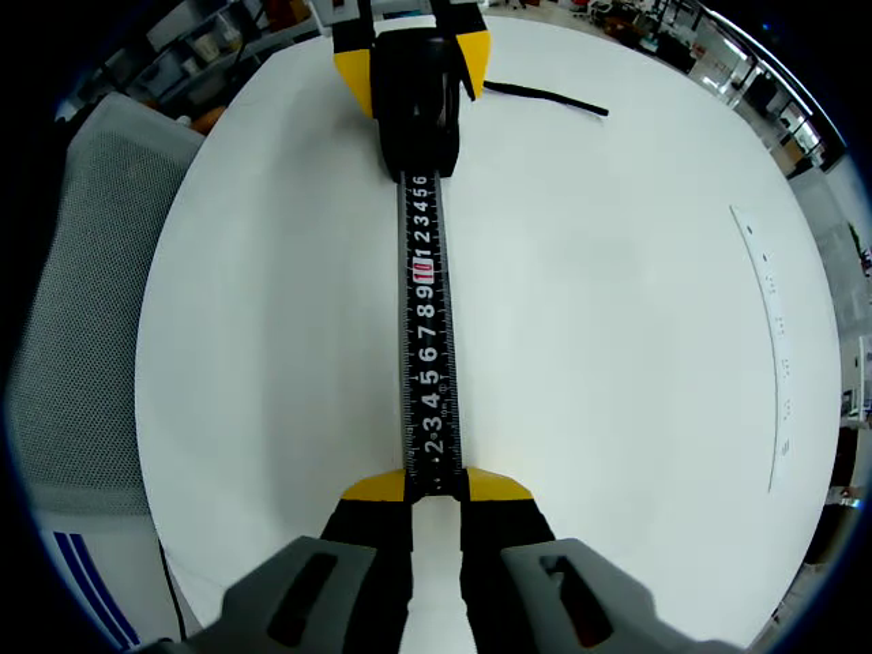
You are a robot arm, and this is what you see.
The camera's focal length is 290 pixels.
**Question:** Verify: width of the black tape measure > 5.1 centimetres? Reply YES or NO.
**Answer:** NO.

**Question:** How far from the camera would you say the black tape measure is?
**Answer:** The depth at the black tape measure is 12.1 centimetres.

